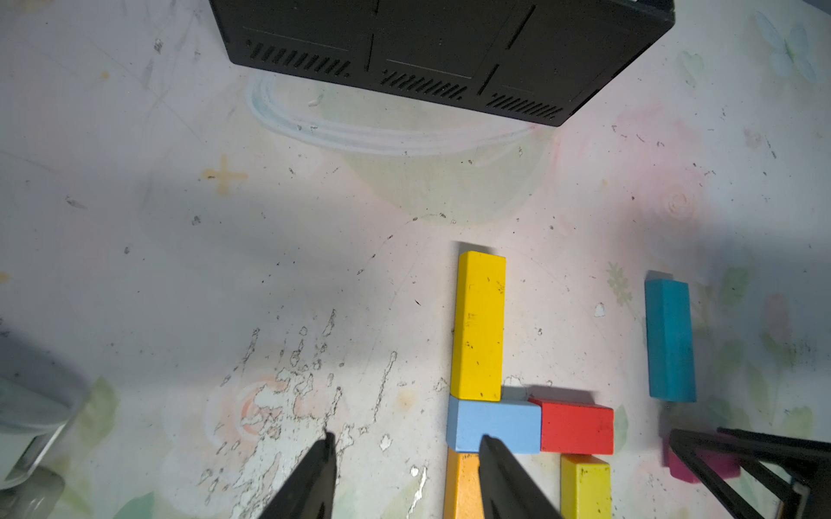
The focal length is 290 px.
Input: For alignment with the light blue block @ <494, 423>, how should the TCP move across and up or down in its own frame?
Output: 0.054 metres right and 0.075 metres down
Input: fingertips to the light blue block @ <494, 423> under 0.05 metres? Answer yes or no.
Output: no
